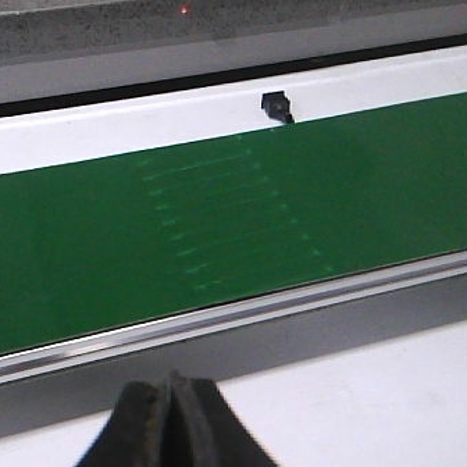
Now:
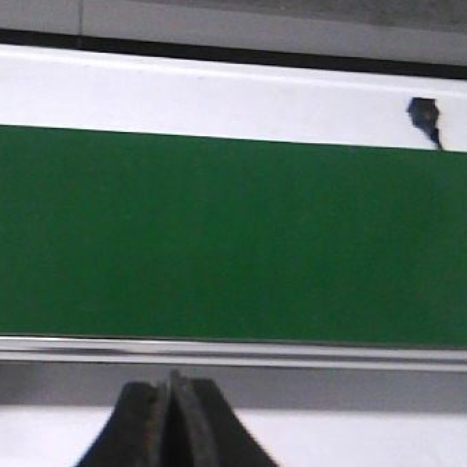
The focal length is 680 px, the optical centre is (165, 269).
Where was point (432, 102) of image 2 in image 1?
[281, 93]
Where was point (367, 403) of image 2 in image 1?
[280, 364]
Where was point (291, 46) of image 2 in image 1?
[145, 76]
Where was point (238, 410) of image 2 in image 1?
hidden
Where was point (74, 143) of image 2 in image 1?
out of view
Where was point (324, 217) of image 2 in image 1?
[193, 204]
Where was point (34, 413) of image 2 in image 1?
out of view
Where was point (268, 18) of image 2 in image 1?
[116, 55]
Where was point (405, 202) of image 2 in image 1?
[263, 175]
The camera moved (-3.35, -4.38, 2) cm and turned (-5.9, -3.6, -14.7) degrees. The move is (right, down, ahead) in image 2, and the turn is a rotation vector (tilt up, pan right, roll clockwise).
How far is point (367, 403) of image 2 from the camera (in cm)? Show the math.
Match in image 1: (280, 364)
Lens distortion: small
With the camera's turn undone = (280, 364) rotated by (5.9, 3.6, 14.7) degrees = (303, 326)
Parallax in y = 326 - 403 = -77 px
Pixels from centre = 326 - 269 = 57 px
Depth = (focal length · move down - pixels from centre · move ahead) / parallax = (680 · (-4.38) - 57 · 2) / (-77) = (-2978.4 - 114) / (-77) = -3092.4 / (-77) = 40.2 cm
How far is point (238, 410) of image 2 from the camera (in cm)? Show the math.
Match in image 1: hidden, so can't triangulate
Depth ≈ 39.5 cm
